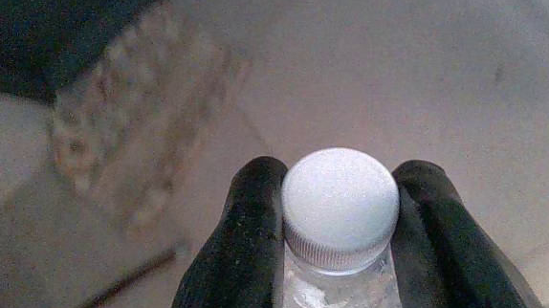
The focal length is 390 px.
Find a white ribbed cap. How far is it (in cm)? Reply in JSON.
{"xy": [340, 197], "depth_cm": 8.5}
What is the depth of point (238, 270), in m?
0.060
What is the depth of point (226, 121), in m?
0.741
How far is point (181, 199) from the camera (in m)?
0.762
